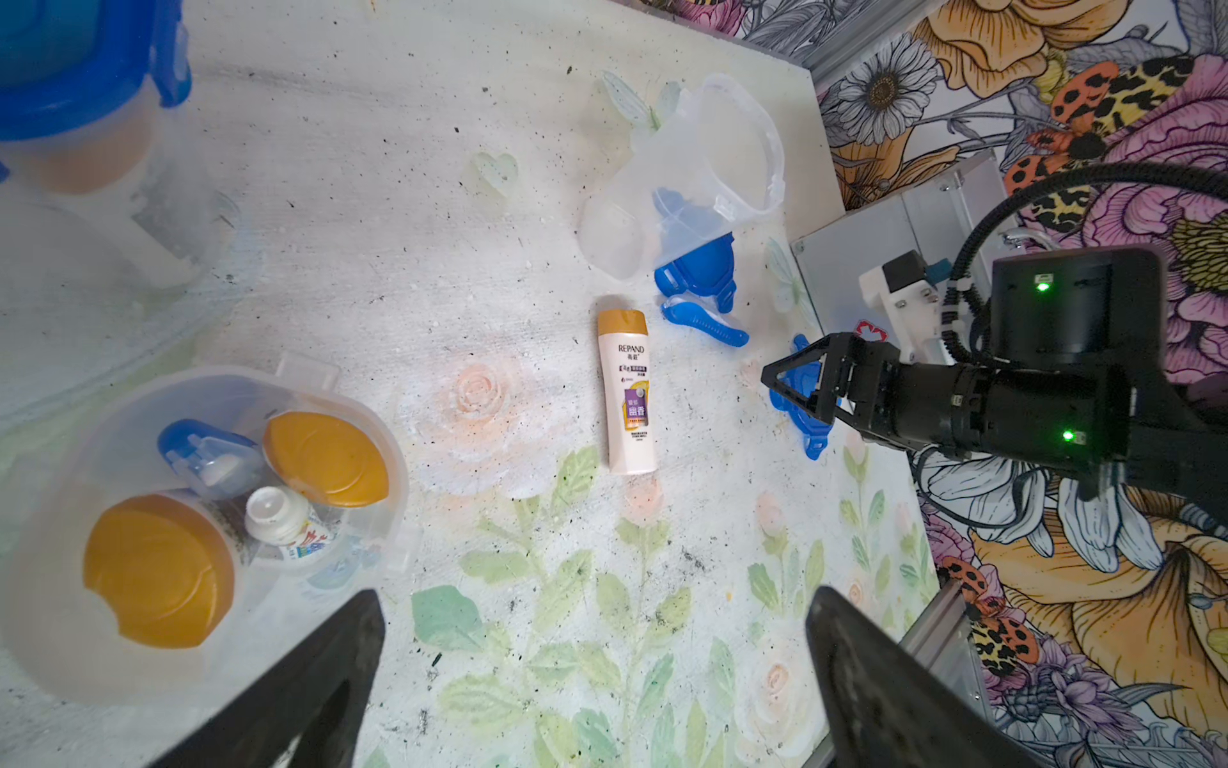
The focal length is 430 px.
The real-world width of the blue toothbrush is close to 0.02 metres.
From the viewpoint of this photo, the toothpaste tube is 0.15 metres away.
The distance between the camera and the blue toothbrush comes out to 0.13 metres.
